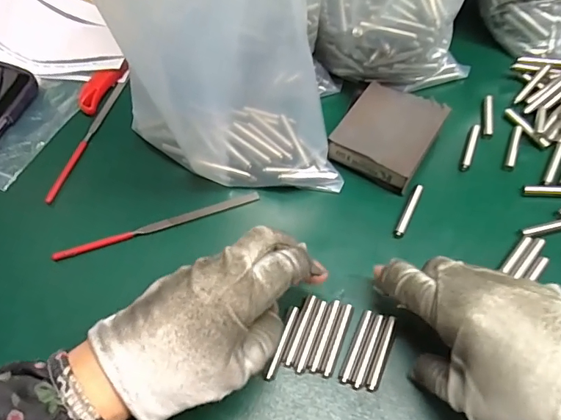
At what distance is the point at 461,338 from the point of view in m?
0.223

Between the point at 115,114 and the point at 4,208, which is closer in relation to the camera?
the point at 4,208

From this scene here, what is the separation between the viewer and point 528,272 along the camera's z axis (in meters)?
0.313

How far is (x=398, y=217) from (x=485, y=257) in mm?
67

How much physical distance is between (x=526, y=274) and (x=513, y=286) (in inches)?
3.56

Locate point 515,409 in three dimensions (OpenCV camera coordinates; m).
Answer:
(0.106, 0.090, 0.205)

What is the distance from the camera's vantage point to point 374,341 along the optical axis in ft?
0.943

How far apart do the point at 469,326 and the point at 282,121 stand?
0.708 ft

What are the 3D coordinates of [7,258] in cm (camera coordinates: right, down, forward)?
(-20.1, 3.6, 33.4)

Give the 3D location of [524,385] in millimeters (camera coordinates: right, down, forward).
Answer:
(109, 78, 202)

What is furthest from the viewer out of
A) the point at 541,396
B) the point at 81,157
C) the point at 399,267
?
the point at 81,157

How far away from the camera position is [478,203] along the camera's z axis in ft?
1.165

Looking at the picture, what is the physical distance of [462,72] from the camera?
16.97 inches

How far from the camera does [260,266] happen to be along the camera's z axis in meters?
0.246

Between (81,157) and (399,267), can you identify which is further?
(81,157)

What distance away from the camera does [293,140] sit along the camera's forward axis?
36.0 cm

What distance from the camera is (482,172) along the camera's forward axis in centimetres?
37.2

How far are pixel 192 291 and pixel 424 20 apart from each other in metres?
0.281

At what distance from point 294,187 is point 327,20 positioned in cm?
14.5

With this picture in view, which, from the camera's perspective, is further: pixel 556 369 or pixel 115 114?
pixel 115 114

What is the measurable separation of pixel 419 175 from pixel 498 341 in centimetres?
18.2

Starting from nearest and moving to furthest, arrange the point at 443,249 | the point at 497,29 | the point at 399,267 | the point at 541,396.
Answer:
the point at 541,396
the point at 399,267
the point at 443,249
the point at 497,29

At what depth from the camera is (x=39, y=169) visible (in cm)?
38.0
